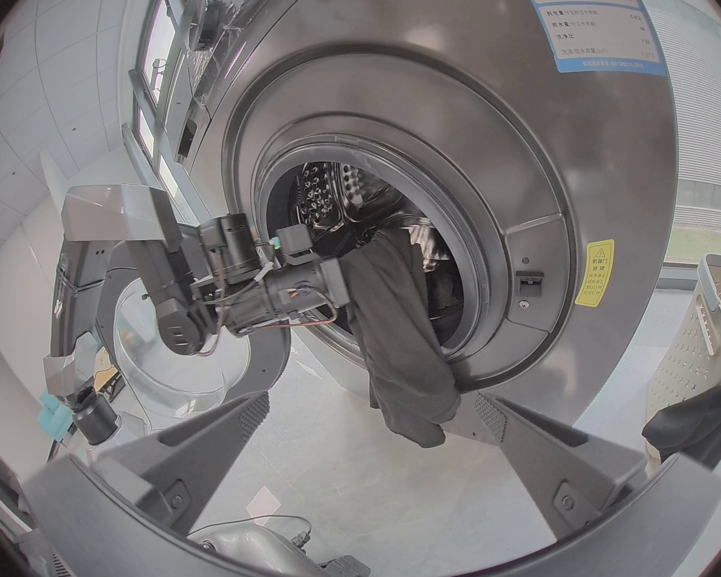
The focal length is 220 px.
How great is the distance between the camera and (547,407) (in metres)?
0.198

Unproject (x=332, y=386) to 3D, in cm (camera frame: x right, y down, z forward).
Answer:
(-9.0, 30.5, 65.6)

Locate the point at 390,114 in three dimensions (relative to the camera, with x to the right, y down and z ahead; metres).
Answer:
(0.019, -0.114, 0.120)

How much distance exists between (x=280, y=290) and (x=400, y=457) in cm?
46.2

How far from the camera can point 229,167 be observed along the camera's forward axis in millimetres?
249

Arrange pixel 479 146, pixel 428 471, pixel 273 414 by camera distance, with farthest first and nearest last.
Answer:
pixel 273 414, pixel 428 471, pixel 479 146

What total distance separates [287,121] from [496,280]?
0.228 meters

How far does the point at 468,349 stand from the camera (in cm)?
22.8

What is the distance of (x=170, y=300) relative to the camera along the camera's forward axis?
18.9 cm

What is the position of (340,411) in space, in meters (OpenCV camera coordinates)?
(-0.057, 0.346, 0.573)

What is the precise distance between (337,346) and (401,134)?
1.299 feet

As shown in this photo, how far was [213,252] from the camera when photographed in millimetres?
196

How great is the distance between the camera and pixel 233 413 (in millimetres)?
74

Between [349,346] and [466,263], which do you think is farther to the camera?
[349,346]

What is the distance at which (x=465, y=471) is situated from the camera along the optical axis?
345mm

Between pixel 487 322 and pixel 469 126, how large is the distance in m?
0.164

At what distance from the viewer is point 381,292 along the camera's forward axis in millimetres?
251

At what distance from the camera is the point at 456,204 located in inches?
5.34

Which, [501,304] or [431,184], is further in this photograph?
[501,304]

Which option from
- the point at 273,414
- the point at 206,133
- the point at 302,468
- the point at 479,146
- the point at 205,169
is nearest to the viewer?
the point at 479,146

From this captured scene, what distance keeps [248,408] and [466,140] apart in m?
0.180

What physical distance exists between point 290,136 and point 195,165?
0.244 meters

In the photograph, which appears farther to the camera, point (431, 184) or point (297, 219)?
point (297, 219)
